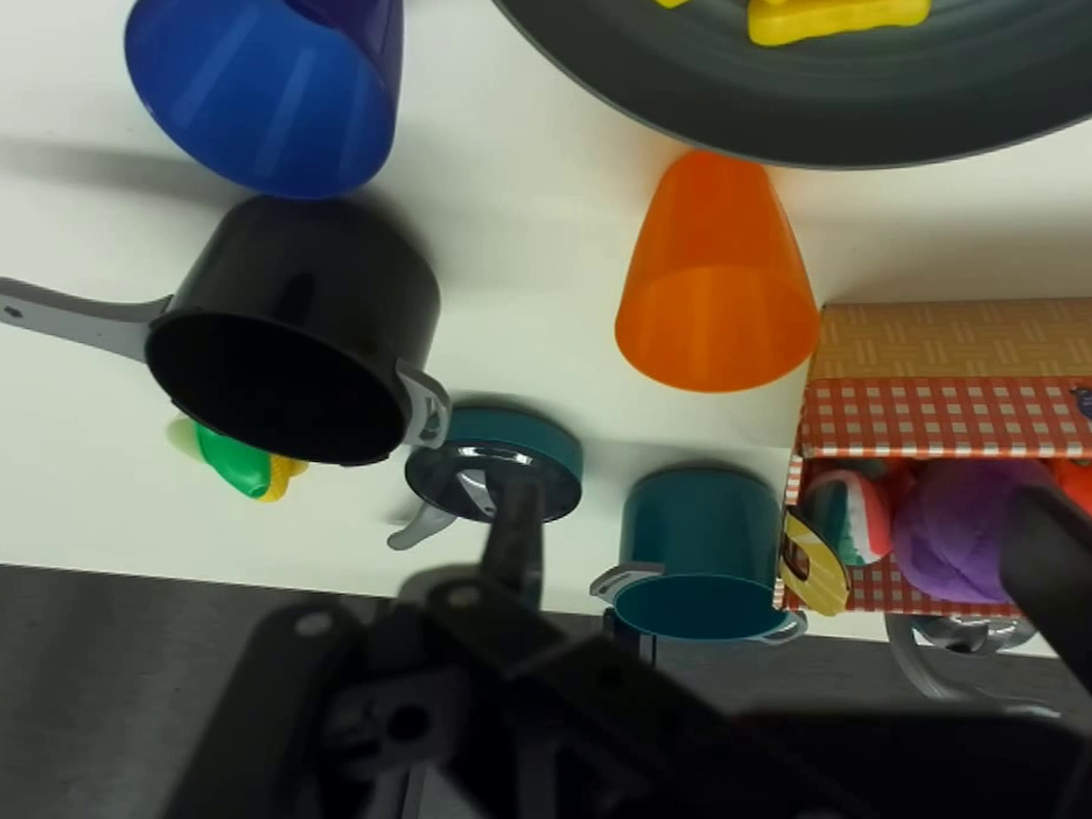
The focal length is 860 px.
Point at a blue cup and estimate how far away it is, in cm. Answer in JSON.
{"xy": [260, 56], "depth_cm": 28.9}
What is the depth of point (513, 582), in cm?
12.6
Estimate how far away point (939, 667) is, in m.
0.594
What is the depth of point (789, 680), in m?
1.257
